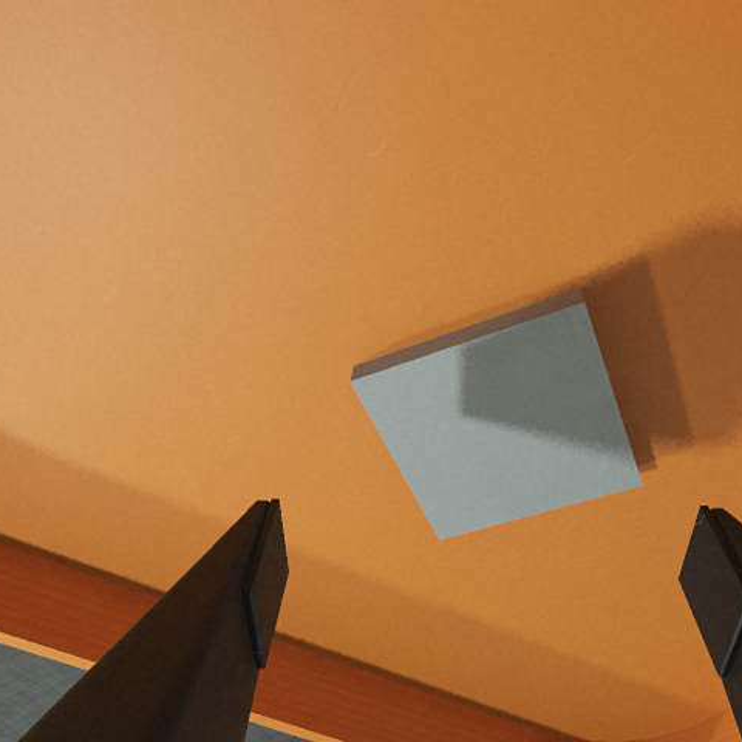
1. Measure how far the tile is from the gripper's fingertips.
1.7 inches
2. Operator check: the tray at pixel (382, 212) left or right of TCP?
Left
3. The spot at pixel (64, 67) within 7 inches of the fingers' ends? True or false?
True
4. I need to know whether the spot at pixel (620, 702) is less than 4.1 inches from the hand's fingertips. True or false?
False
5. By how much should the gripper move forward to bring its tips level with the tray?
1.9 inches
